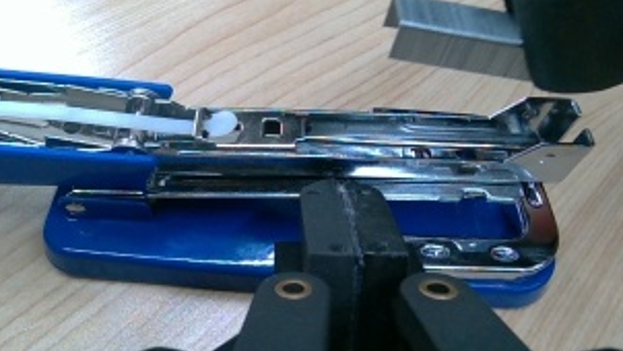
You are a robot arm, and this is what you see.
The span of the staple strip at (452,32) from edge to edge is 1.3 centimetres.
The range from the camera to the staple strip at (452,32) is 8.6 centimetres.
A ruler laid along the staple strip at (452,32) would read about 2.7 centimetres.
